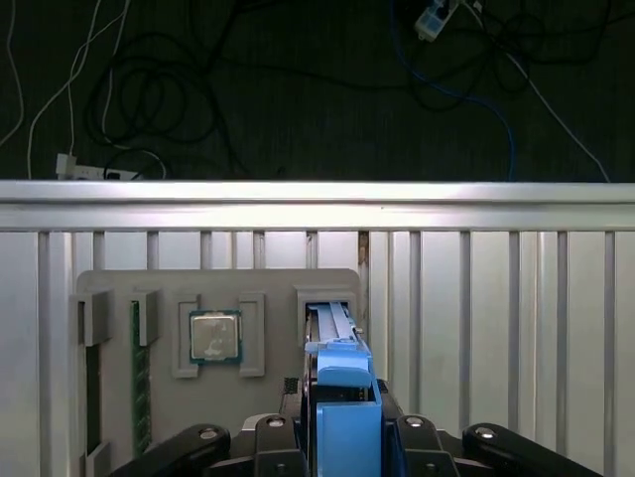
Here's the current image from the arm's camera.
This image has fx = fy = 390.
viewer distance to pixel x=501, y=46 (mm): 1146
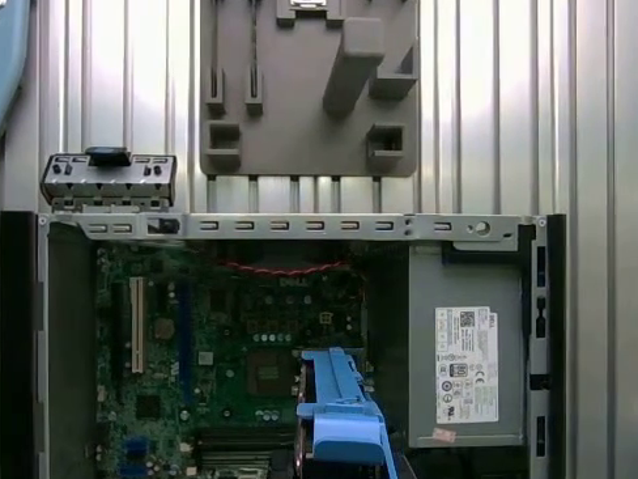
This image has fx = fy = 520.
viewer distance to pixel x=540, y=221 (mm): 345
